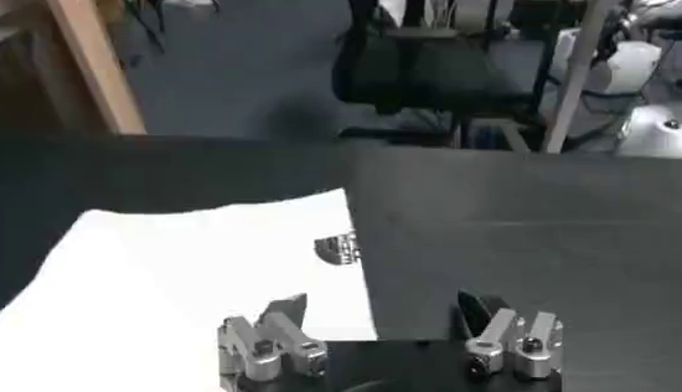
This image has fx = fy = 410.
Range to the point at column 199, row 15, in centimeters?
377.5 cm

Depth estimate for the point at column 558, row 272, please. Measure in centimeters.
23.6 cm

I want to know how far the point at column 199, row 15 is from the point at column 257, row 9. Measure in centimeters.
55.0 cm

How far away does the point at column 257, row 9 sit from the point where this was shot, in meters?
3.981 m

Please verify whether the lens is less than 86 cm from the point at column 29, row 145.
yep

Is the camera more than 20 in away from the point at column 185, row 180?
nope

